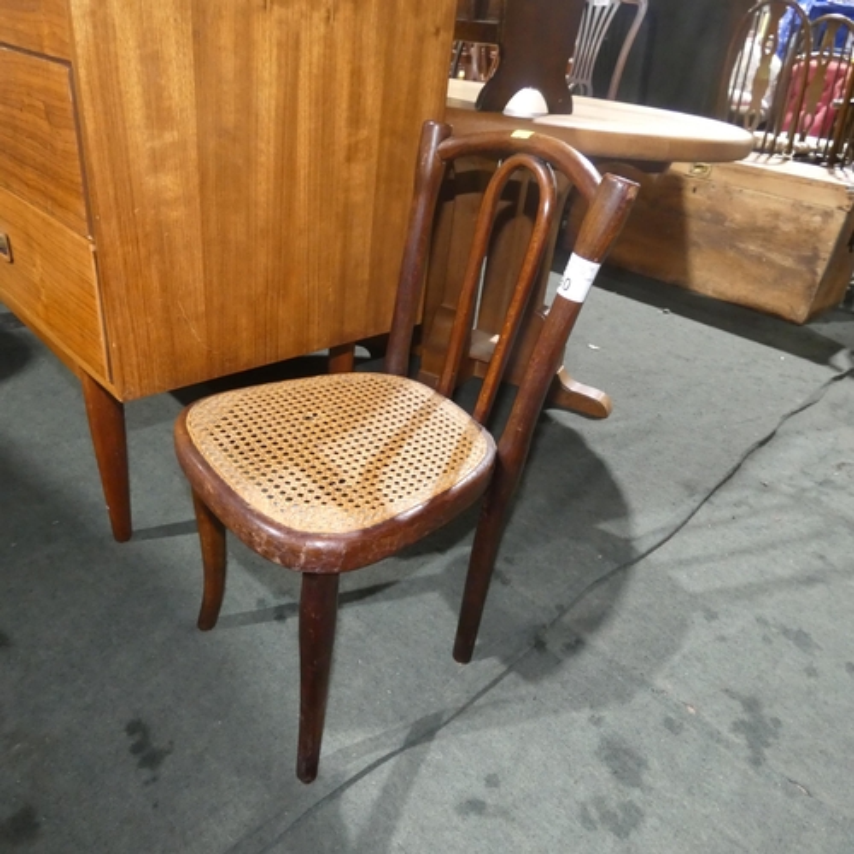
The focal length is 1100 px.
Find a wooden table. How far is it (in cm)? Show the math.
Position in the image: (603, 149)
Edges: (422, 378), (648, 108)
Size in pixels = √((648 - 422)² + (378 - 108)²) = 352 px
Real size ≈ 61.3 cm
Depth = focal length × real size / size in pixels = 1100 × 61.3 / 352 = 191.6 cm
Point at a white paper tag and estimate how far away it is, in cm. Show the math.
Position in the image: (578, 279)
Edges: (569, 298), (586, 260)
Size in pixels = √((586 - 569)² + (298 - 260)²) = 42 px
Real size ≈ 5.0 cm
Depth = focal length × real size / size in pixels = 1100 × 5.0 / 42 = 131.0 cm
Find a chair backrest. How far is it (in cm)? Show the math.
Position in the image: (543, 231)
Edges: (499, 453), (533, 135)
Size in pixels = √((533 - 499)² + (453 - 135)²) = 320 px
Real size ≈ 41.1 cm
Depth = focal length × real size / size in pixels = 1100 × 41.1 / 320 = 141.3 cm
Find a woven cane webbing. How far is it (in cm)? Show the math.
Position in the image: (337, 446)
Edges: (193, 443), (487, 450)
Size in pixels = √((487 - 193)² + (450 - 443)²) = 294 px
Real size ≈ 37.7 cm
Depth = focal length × real size / size in pixels = 1100 × 37.7 / 294 = 141.1 cm
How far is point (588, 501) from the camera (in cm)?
207.6
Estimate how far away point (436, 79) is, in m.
1.708
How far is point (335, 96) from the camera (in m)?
1.579
